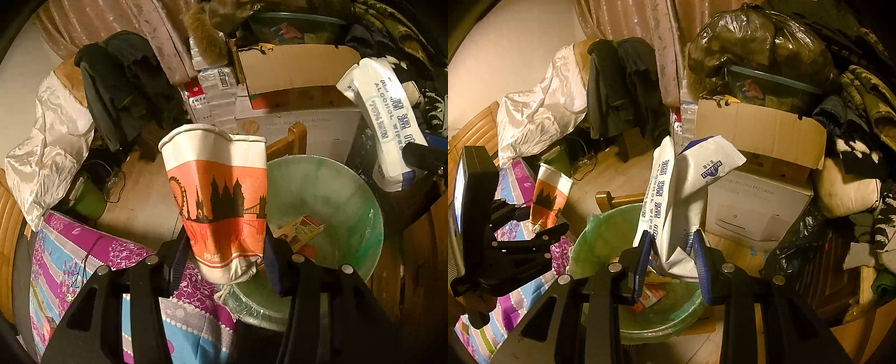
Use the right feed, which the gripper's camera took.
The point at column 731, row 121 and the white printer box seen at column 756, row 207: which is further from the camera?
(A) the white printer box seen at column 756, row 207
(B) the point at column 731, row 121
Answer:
(A) the white printer box seen at column 756, row 207
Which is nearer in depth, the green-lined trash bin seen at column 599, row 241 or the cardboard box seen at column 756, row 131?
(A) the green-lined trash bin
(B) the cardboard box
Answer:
(A) the green-lined trash bin
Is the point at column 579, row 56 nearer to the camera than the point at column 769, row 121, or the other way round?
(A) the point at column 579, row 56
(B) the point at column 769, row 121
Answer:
(B) the point at column 769, row 121
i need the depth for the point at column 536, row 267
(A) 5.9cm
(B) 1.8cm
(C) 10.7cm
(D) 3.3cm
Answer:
(C) 10.7cm
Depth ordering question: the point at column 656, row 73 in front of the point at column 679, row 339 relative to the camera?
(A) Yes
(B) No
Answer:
(B) No
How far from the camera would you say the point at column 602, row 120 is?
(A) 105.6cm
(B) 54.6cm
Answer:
(A) 105.6cm
